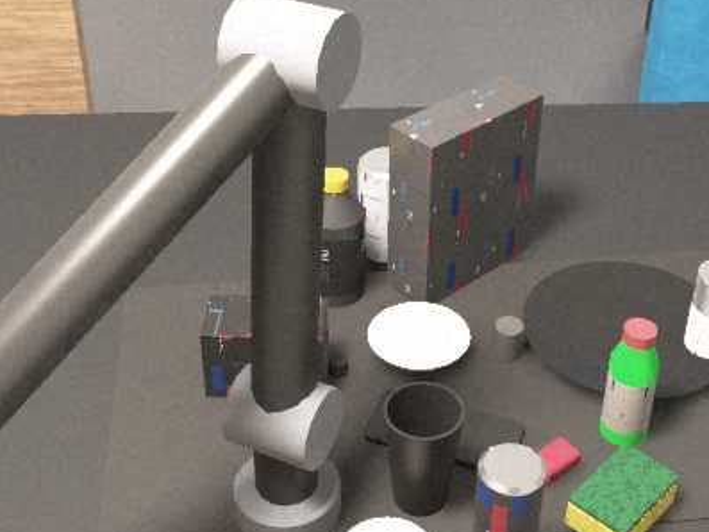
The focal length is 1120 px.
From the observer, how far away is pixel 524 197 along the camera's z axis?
49.31 inches

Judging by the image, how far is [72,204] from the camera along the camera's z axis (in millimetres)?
1394

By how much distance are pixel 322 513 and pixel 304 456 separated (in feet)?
0.280

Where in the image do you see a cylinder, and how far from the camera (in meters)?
[508, 338], 1.132 meters

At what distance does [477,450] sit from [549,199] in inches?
17.95

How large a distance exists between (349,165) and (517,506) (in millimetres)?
700

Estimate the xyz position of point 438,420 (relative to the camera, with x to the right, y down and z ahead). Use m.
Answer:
(0.074, 0.135, 0.992)

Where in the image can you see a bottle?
(631, 384)

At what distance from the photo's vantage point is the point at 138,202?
28.39 inches

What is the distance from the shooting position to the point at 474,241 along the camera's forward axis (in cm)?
122.4

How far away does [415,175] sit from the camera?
3.726 feet

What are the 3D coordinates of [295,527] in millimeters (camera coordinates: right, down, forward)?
(-48, 216, 951)

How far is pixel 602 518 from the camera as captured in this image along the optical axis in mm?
947

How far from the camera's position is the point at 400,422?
990 millimetres

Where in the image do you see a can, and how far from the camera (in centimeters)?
(506,522), 86.4 centimeters

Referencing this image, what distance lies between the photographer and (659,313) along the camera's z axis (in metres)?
1.208

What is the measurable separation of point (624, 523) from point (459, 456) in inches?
6.59
